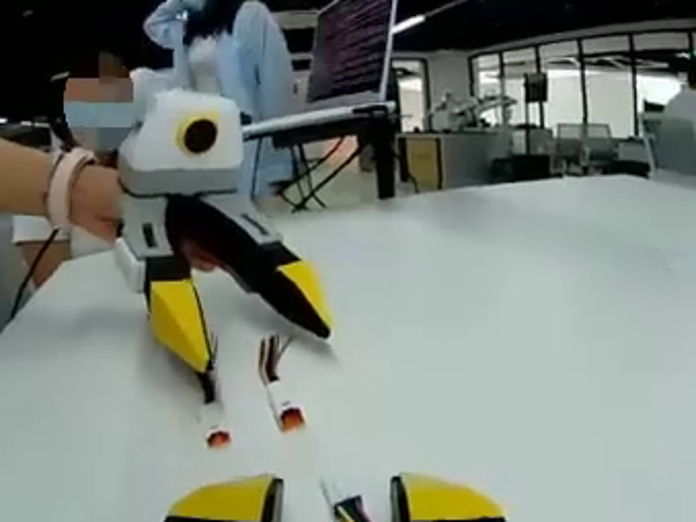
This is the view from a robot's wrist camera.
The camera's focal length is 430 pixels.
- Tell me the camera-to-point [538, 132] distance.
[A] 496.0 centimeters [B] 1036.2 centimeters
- [A] 496.0 centimeters
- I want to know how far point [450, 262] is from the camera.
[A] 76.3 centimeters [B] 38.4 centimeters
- [B] 38.4 centimeters
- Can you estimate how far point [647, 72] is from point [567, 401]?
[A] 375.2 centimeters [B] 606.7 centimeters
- [B] 606.7 centimeters
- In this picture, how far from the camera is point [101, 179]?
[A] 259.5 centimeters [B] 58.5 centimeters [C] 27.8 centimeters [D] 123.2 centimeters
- [C] 27.8 centimeters
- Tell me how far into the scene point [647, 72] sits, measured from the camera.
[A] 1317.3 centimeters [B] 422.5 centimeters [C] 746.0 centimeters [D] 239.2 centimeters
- [B] 422.5 centimeters
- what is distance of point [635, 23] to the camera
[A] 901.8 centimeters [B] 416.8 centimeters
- [B] 416.8 centimeters
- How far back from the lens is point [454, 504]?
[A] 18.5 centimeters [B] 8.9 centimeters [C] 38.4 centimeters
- [B] 8.9 centimeters
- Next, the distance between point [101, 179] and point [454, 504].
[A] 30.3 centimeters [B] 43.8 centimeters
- [A] 30.3 centimeters
